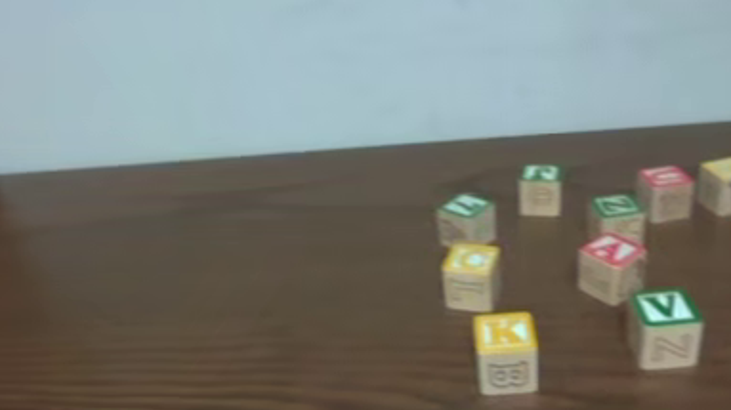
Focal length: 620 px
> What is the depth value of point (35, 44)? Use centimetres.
64.0
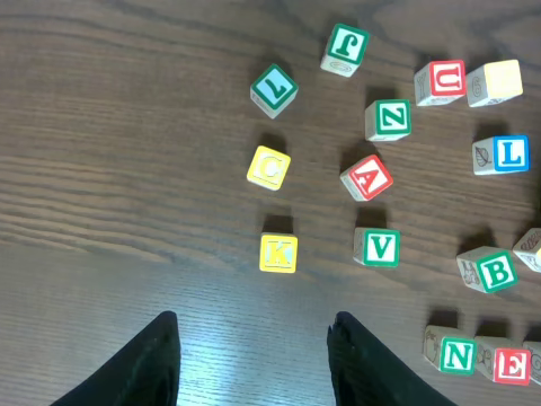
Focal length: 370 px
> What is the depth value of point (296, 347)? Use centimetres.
33.8
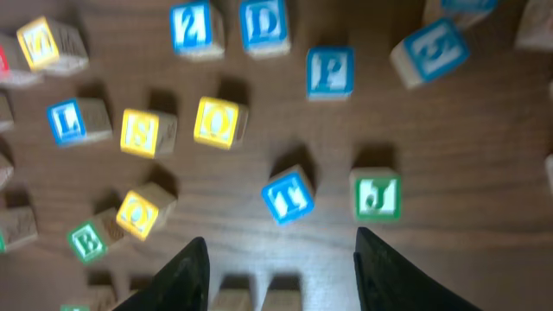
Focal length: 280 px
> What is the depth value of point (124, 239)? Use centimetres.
26.1
